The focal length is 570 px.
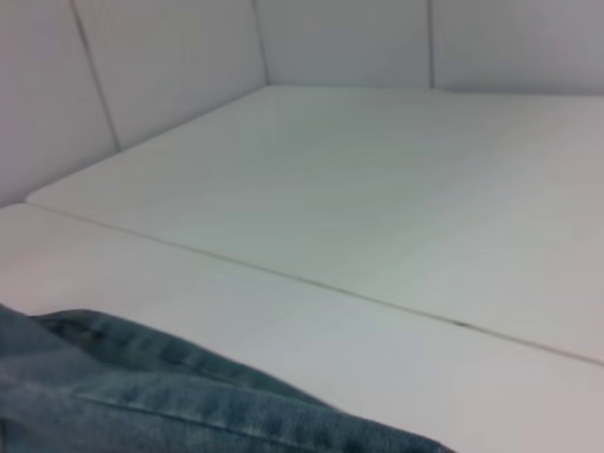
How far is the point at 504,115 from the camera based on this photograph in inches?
32.25

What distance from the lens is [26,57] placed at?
82.5cm

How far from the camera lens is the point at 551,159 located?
0.670 metres

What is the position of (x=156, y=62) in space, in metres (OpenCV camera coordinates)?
(-0.259, -0.282, 0.983)

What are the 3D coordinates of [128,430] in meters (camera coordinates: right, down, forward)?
(-0.120, 0.135, 0.385)

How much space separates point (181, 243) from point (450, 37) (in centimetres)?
56.3

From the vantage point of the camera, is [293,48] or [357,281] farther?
[293,48]

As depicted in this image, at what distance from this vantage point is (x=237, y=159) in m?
0.844

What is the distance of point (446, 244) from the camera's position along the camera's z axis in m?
0.545

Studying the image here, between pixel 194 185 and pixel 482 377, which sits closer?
pixel 482 377

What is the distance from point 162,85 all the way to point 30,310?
0.547m

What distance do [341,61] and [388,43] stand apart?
0.105m

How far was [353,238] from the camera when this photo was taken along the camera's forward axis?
58.6cm

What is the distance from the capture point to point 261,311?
498 mm

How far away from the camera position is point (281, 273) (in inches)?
21.64

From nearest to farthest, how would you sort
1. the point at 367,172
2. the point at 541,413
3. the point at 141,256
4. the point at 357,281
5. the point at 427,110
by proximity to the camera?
the point at 541,413, the point at 357,281, the point at 141,256, the point at 367,172, the point at 427,110

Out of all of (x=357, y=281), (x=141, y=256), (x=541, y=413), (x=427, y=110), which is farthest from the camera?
(x=427, y=110)

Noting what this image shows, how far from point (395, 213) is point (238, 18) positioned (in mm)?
649

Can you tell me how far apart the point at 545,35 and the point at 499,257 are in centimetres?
47.6

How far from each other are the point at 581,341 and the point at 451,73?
637 millimetres

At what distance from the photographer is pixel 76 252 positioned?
0.661 metres

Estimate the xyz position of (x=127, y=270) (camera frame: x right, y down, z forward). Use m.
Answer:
(-0.190, 0.045, 0.605)

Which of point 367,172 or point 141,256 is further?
point 367,172
